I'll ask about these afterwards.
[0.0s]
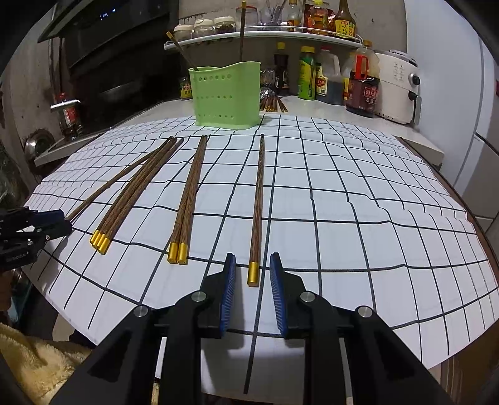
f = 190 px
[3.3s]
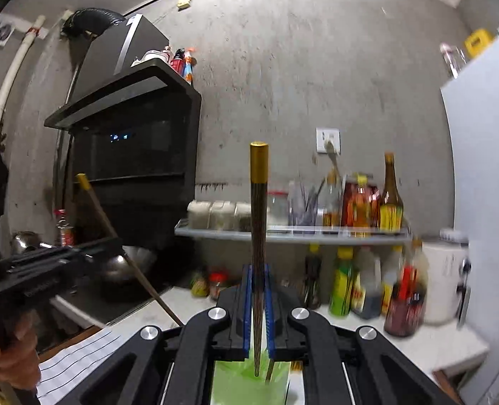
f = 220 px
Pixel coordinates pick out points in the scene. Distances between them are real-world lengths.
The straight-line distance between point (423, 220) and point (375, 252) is 26.3 cm.
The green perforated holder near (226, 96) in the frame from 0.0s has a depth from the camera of 31.1 cm.
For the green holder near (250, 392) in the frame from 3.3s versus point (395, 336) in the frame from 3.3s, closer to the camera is the green holder near (250, 392) in the frame from 3.3s.
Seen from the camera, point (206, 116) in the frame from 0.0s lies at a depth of 36.1 cm.
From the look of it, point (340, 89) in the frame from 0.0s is 58.6 cm from the camera.
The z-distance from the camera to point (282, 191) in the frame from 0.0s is 19.3 cm.
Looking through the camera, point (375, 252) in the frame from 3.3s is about 64.5 cm away.
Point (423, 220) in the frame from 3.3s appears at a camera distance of 64.6 cm.
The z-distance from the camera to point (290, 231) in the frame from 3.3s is 66.6 cm.
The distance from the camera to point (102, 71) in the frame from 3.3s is 65.6 cm.
